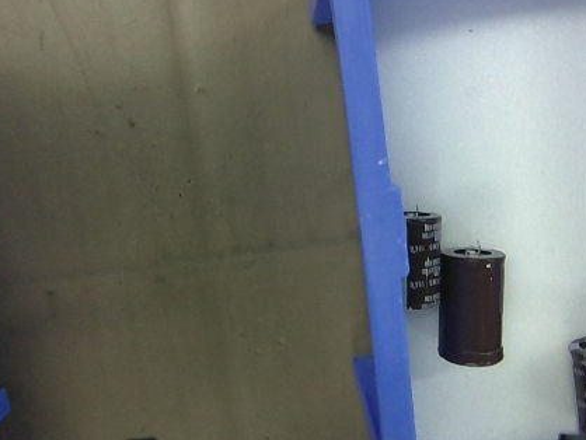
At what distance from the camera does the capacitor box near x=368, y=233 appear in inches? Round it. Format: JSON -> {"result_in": 8}
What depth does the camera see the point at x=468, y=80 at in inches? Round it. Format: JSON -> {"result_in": 12}
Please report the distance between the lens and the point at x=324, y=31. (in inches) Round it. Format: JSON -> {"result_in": 13}
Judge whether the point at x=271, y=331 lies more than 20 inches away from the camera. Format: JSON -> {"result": false}
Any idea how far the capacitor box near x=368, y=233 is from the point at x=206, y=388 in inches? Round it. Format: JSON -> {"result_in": 7}
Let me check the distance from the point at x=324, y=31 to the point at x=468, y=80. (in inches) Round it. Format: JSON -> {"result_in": 3}
